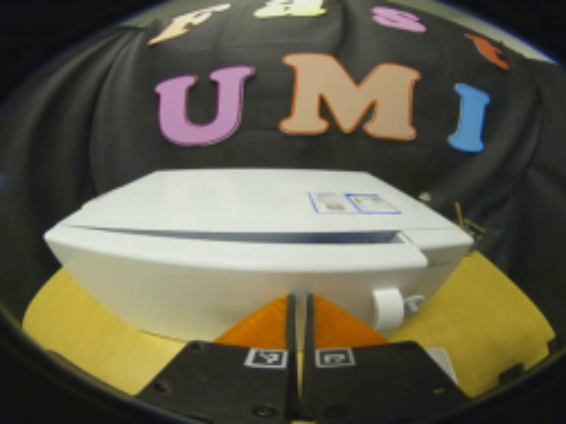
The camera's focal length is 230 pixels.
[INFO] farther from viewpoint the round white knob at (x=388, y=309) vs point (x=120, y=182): point (x=120, y=182)
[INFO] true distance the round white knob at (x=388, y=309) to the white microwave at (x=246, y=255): 110 millimeters
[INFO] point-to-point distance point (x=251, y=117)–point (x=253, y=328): 556 millimeters
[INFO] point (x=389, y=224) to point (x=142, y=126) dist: 746 millimeters
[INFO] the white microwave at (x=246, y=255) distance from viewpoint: 137 millimeters
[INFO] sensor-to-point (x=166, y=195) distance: 229 millimeters
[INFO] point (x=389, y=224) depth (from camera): 177 millimeters
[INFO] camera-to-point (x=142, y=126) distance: 573 millimeters
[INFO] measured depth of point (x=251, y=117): 534 millimeters
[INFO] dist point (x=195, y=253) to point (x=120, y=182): 731 millimeters
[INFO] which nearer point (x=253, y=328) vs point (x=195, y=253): point (x=253, y=328)
